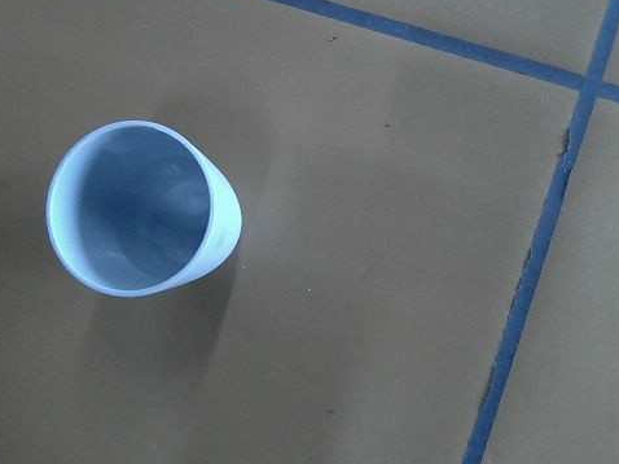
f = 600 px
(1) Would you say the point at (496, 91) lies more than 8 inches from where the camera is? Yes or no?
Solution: Yes
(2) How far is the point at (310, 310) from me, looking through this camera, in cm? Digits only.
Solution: 36.4
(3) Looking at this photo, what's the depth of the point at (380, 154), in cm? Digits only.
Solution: 36.4
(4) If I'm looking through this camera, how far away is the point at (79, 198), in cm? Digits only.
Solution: 29.7
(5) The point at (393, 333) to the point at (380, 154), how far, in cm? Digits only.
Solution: 10.8
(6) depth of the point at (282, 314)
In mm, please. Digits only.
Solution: 366
